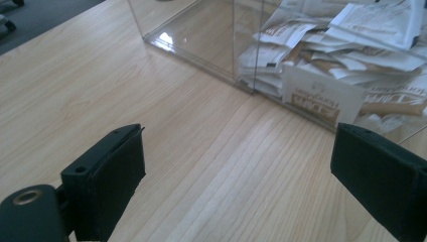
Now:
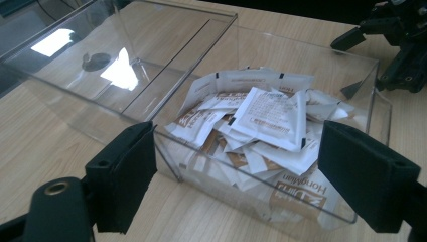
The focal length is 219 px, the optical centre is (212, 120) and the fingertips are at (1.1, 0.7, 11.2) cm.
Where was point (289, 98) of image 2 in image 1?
[398, 5]
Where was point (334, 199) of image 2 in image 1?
out of view
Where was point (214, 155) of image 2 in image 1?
[297, 65]
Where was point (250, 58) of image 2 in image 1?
out of view
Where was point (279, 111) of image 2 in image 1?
[383, 19]
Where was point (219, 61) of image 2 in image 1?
out of view
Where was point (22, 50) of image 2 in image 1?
out of view
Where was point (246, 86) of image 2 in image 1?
[334, 11]
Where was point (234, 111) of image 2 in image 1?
[326, 24]
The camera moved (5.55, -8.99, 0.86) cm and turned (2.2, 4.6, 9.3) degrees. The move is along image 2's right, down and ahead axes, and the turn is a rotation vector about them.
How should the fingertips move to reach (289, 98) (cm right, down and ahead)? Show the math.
Match in image 1: (398, 5)
Lens distortion: small
Corrected for the turn = (398, 5) rotated by (-2.2, -4.6, -9.3) degrees = (348, -3)
Disparity in y = -3 - 98 = -101 px
Pixels from centre = -3 - 120 = -123 px
Depth = (focal length * move down - pixels from centre * move ahead) / disparity = (219 * (-8.99) - (-123) * 0.86) / (-101) = (-1968.81 - (-105.78)) / (-101) = -1863.03 / (-101) = 18.4 cm
Right of the camera = (x - centre x) * depth / focal length = (289 - 212) * 18.4 / 219 = 6.5 cm
Down from the camera = (y - centre y) * depth / focal length = (98 - 120) * 18.4 / 219 = -1.8 cm
From the fingertips = (right, down, depth) - fingertips = (6.5, -1.8, 18.4) - (1.1, 0.7, 11.2) = (5.4, -2.5, 7.2) cm
Between the fingers? no
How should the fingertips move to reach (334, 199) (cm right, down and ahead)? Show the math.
Match in image 1: out of view, so can't triangulate
Depth by eye ≈ 15.9 cm
Right of the camera ≈ 9.0 cm
Down from the camera ≈ 5.8 cm
From the fingertips = (right, down, depth) - fingertips = (9.0, 5.8, 15.9) - (1.1, 0.7, 11.2) = (7.9, 5.1, 4.7) cm
Between the fingers? no
